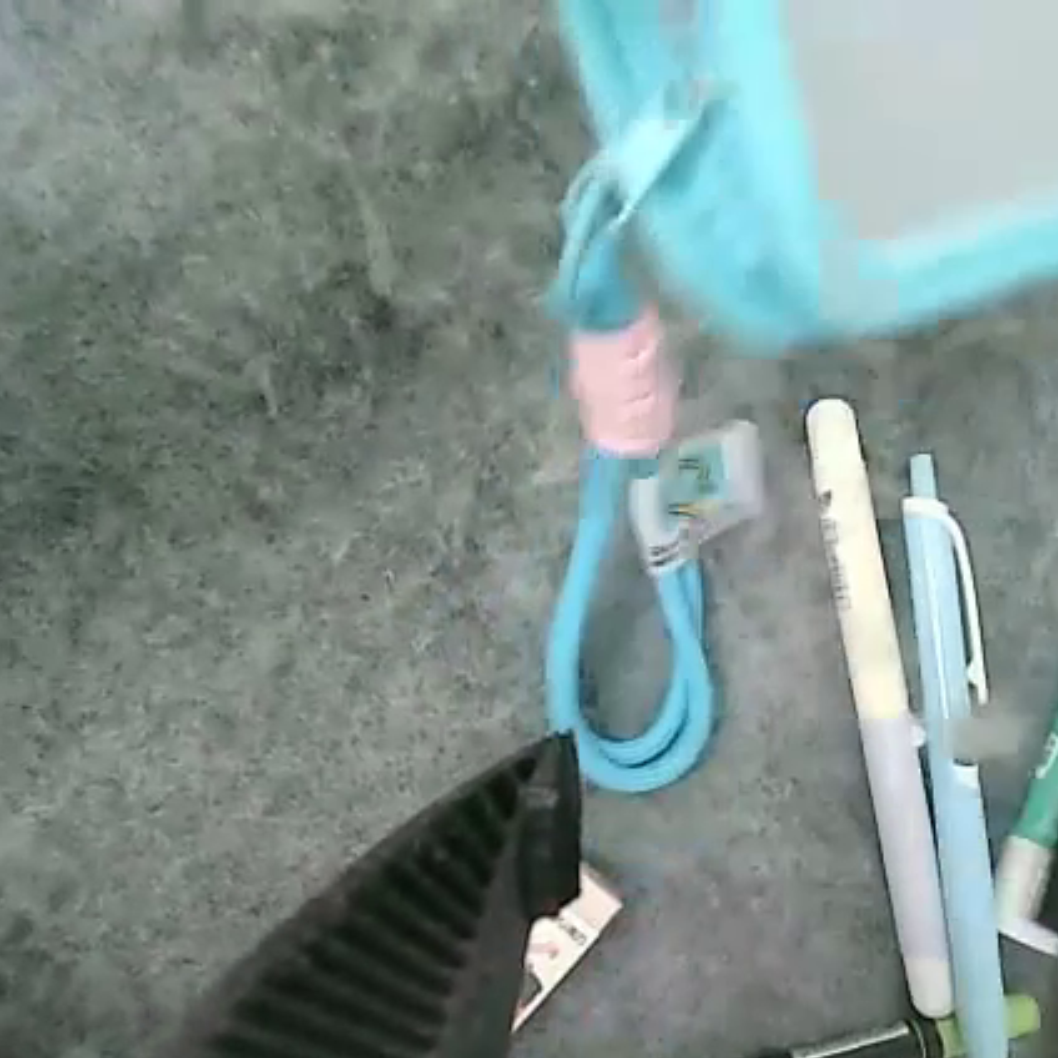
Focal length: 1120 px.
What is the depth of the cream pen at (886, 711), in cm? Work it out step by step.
Real size ≈ 14.4 cm
Endpoints: (828, 401), (943, 1017)
Size in pixels = √((943 - 828)² + (1017 - 401)²) = 627 px
Depth = focal length · real size / size in pixels = 1120 · 14.4 / 627 = 25.7 cm
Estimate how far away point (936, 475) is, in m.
0.27
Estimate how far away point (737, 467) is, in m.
0.26
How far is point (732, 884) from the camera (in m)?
0.26
